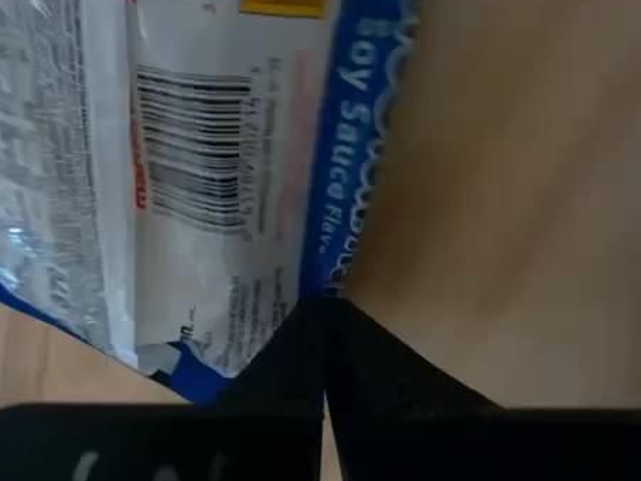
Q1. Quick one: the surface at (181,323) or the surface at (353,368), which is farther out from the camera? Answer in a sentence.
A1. It would be the surface at (181,323).

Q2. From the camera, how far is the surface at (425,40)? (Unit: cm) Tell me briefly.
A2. Depth: 8.9cm.

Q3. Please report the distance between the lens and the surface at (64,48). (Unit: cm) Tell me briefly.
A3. 11.3cm.

